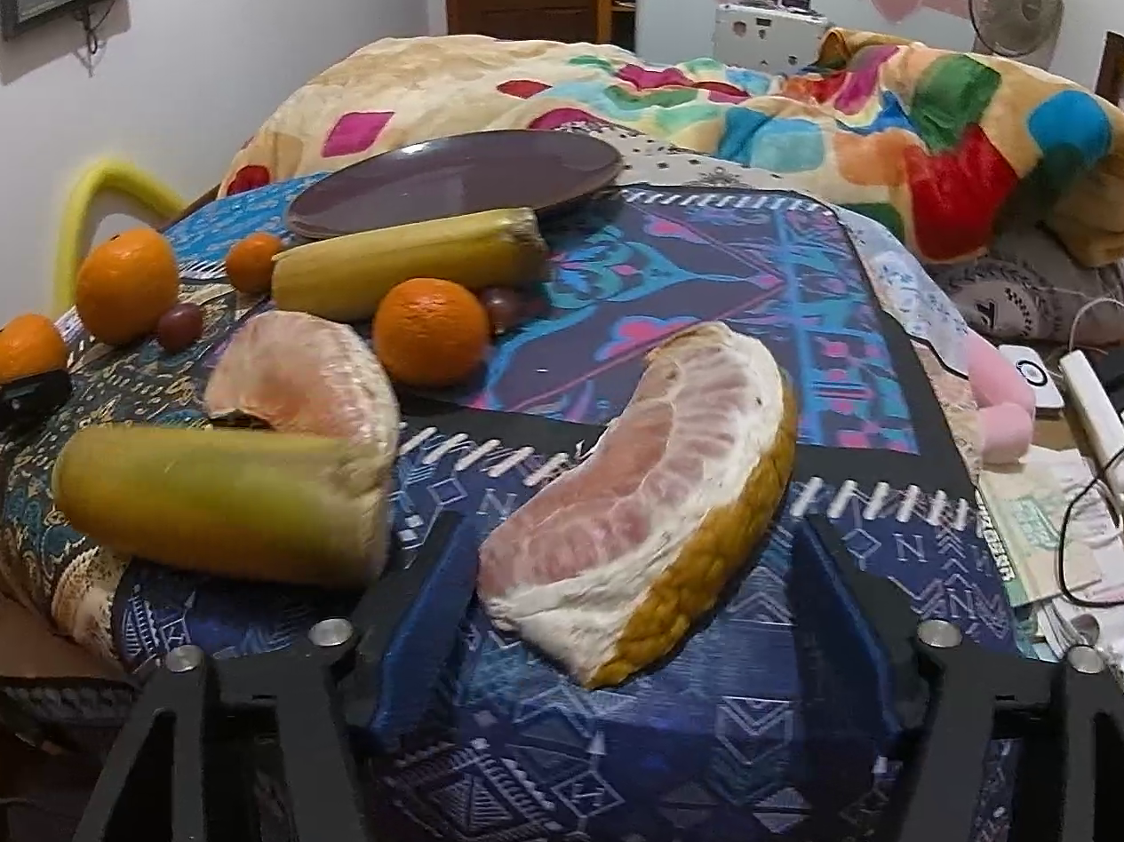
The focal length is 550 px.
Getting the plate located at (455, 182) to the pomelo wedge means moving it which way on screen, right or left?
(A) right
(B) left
A
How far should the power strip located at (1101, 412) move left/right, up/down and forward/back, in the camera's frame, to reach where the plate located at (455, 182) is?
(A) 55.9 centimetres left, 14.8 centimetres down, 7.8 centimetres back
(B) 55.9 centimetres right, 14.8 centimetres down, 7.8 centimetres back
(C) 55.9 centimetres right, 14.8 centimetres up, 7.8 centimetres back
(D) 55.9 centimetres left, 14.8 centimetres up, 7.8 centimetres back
D
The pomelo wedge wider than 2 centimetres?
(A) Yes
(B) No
A
